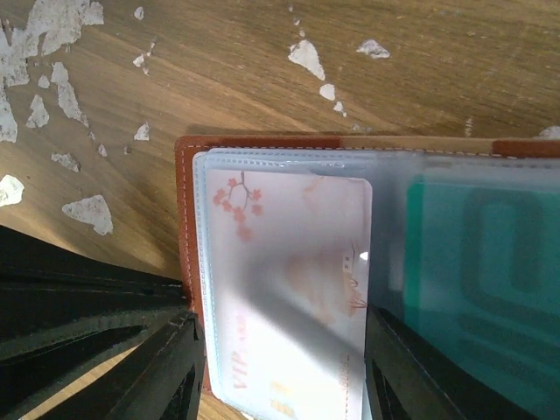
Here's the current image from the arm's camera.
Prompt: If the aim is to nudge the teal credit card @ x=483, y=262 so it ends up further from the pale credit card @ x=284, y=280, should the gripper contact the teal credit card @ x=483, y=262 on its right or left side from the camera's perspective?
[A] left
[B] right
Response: [A] left

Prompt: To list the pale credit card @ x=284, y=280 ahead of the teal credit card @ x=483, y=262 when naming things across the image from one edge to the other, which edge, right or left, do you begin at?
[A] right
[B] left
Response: [B] left

